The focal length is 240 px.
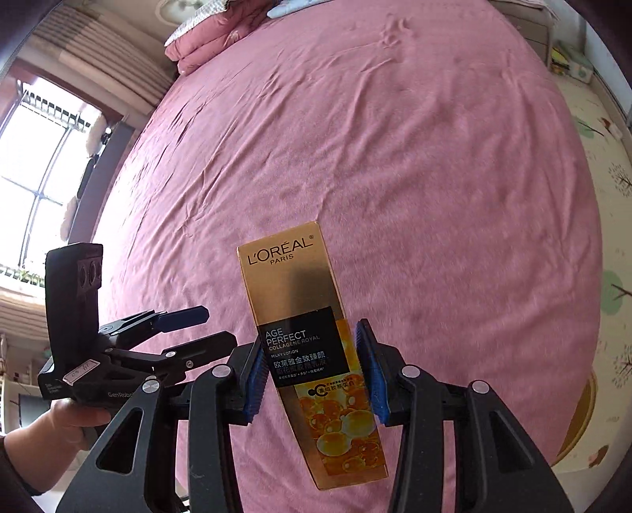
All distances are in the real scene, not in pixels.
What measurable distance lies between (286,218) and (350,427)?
0.273m

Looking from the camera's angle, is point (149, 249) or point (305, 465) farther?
point (149, 249)

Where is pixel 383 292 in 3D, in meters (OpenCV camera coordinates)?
(0.070, 0.027, 0.235)

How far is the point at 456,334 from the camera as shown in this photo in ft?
0.634

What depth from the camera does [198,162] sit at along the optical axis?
49.3cm

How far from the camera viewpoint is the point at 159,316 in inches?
7.83

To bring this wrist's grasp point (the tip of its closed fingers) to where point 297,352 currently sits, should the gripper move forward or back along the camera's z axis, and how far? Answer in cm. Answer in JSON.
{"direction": "back", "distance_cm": 3.9}

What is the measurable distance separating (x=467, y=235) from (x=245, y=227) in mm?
297

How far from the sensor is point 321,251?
0.310 feet

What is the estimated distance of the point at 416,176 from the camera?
0.806ft

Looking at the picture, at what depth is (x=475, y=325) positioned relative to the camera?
186 millimetres

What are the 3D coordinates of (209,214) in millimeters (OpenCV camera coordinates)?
(-194, -95, 412)

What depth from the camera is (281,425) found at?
24.3cm

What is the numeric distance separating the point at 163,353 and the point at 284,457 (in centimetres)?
21.7

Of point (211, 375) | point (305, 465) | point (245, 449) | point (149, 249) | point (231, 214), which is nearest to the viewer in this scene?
point (211, 375)

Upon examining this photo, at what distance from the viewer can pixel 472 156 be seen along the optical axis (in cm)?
21.6

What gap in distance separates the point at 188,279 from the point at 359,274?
1.018ft

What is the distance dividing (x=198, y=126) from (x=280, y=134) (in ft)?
1.310

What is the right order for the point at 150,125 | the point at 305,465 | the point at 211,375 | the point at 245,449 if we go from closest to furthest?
the point at 211,375 < the point at 305,465 < the point at 245,449 < the point at 150,125

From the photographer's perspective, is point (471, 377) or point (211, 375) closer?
point (211, 375)

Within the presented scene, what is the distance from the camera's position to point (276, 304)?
0.307ft

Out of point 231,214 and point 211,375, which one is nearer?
point 211,375

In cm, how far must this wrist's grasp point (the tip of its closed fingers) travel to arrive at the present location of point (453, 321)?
14.7

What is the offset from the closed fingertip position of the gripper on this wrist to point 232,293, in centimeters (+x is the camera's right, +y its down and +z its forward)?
(-12.0, 0.4, 20.6)

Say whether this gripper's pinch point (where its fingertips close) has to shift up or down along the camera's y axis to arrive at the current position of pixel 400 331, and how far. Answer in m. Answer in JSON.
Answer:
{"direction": "down", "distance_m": 0.027}

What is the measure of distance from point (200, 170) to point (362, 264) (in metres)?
0.440

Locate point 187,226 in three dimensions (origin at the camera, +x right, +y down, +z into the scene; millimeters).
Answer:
(-260, -80, 444)
